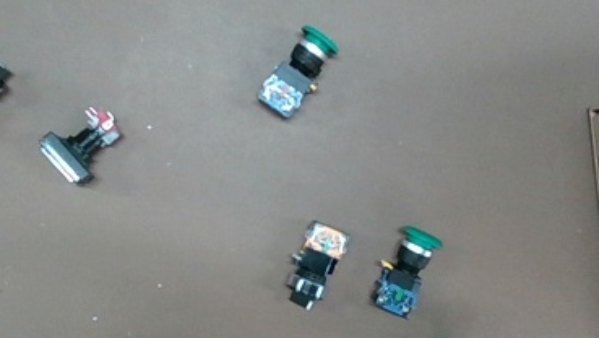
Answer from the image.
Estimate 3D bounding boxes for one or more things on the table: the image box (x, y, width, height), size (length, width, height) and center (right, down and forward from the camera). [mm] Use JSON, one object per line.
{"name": "small toy robot", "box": [41, 107, 81, 78], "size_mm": [64, 52, 30], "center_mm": [-187, -21, 552]}
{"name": "small toy robot", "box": [258, 26, 80, 93], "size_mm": [79, 38, 25], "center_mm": [-2, -85, 569]}
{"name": "small toy robot", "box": [287, 221, 62, 89], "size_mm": [75, 39, 24], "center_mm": [13, 87, 572]}
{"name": "small toy robot", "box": [375, 226, 68, 92], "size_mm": [79, 37, 25], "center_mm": [96, 93, 578]}

